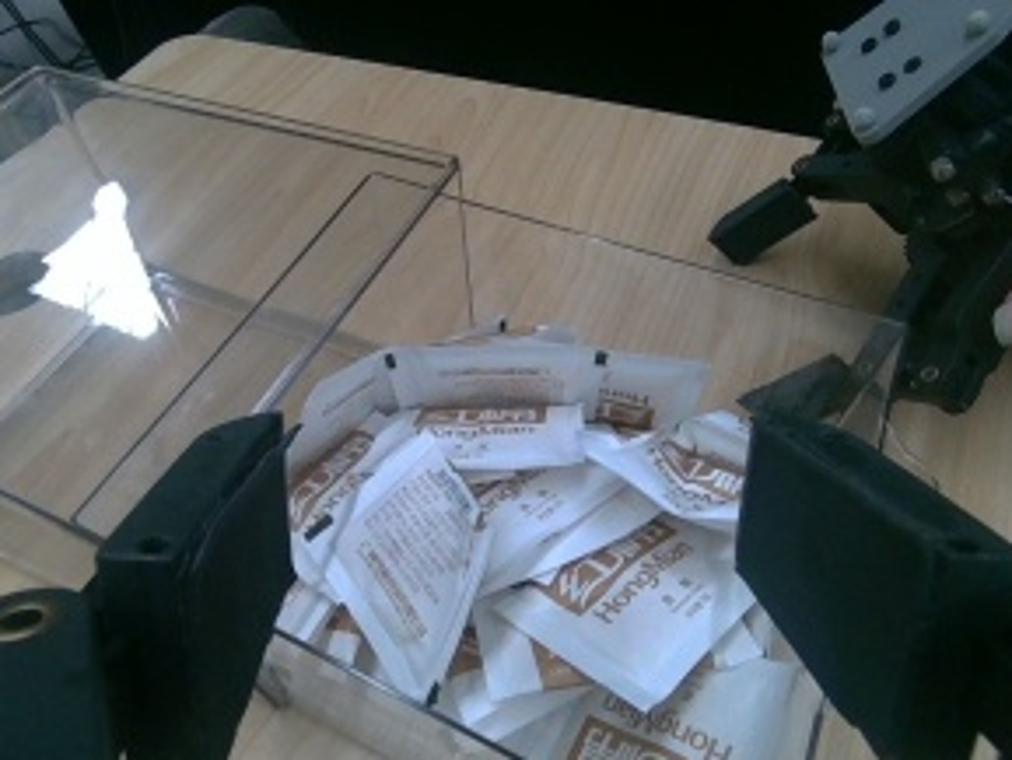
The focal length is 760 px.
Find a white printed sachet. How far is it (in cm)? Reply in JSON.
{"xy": [632, 611], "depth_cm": 19.3}
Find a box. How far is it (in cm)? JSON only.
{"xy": [61, 208], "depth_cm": 32.8}
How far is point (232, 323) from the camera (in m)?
0.36
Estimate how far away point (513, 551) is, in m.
0.21
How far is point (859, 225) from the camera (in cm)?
35.6
